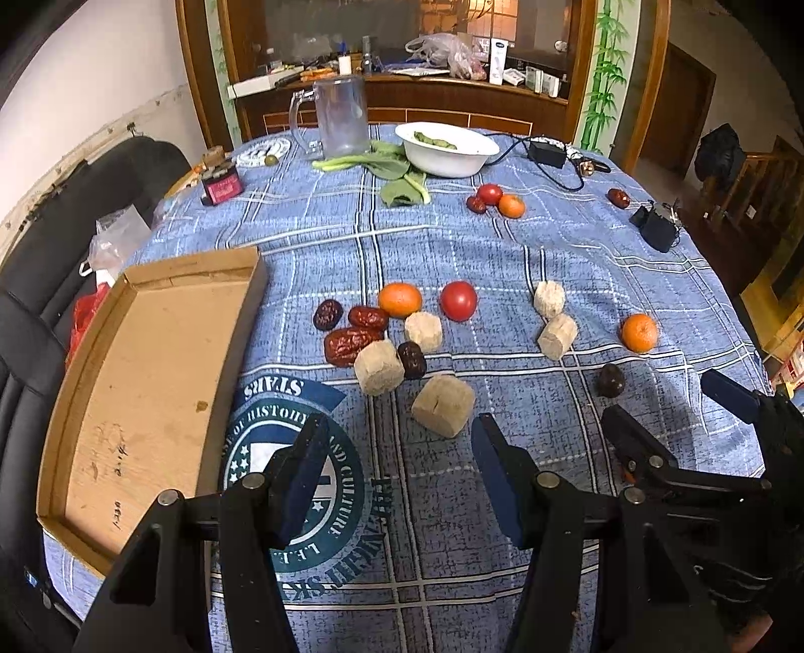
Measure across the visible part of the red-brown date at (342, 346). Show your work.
Actual size ≈ 3.5 cm
Edge pixels: (327, 361), (364, 328)
Size in the image = sqrt((364 - 327)^2 + (361 - 328)^2) = 50 px
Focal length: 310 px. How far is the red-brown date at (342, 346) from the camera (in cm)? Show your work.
Depth = focal length * actual size / size in the image = 310 * 3.5 / 50 = 21.7 cm
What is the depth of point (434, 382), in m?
0.187
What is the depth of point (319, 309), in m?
0.237
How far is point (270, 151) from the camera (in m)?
0.476
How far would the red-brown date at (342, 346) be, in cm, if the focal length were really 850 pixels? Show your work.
Depth = focal length * actual size / size in the image = 850 * 3.5 / 50 = 59.5 cm
